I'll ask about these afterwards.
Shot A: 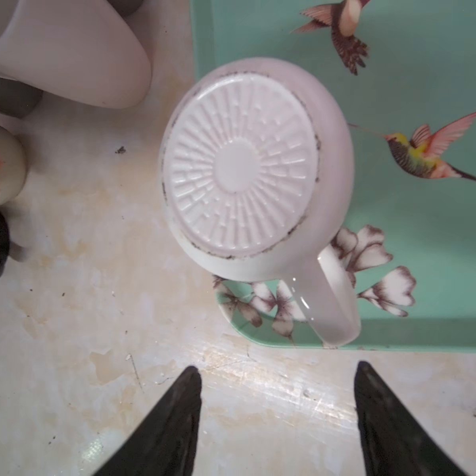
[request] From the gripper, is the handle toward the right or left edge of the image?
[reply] right
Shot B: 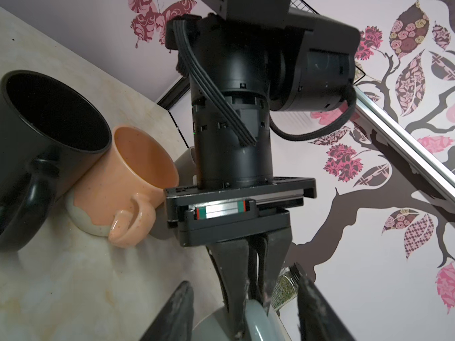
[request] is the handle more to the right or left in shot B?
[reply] left
